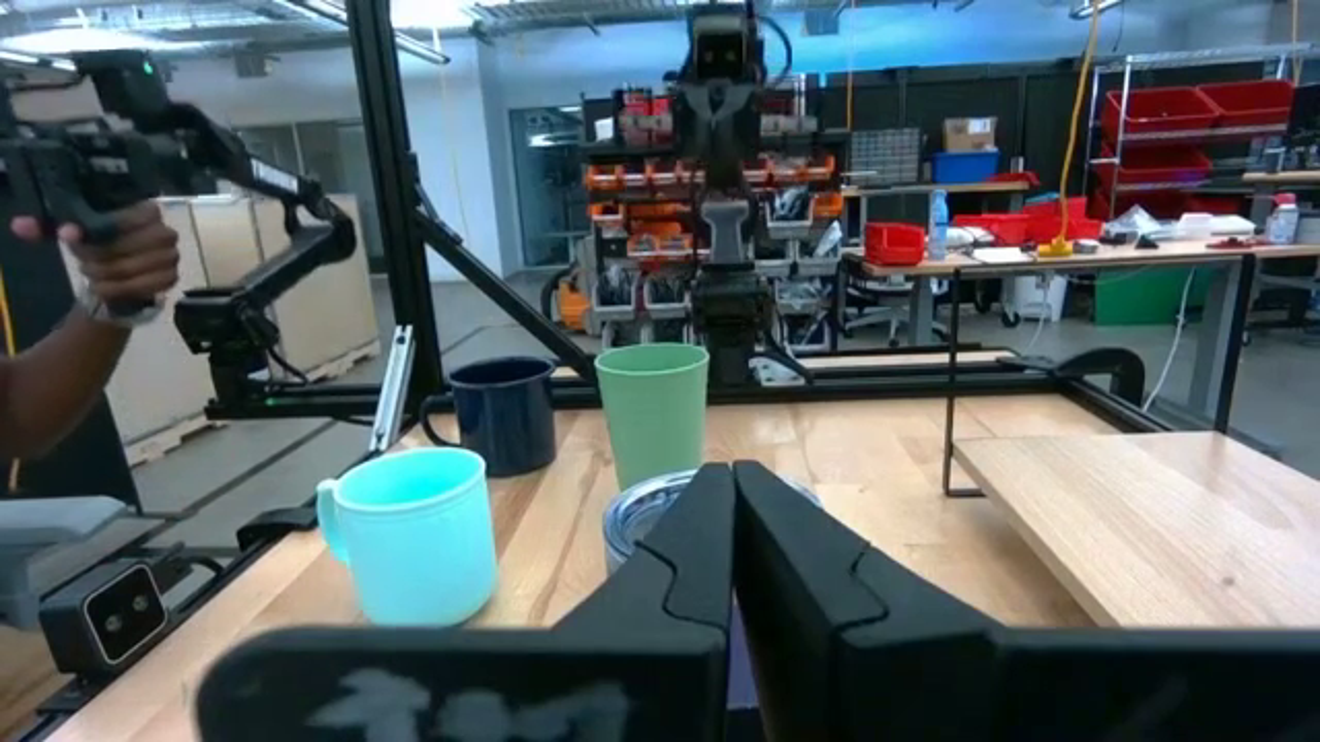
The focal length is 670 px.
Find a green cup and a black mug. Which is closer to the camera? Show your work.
Green cup: at (667, 384), depth ≈ 46.5 cm
Black mug: at (506, 433), depth ≈ 58.9 cm
Comparison: 46.5 < 58.9
Answer: green cup
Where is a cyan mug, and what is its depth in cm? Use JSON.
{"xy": [405, 508], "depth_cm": 35.5}
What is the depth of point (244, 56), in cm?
463.6
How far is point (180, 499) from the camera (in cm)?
259.6
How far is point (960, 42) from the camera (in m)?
4.433
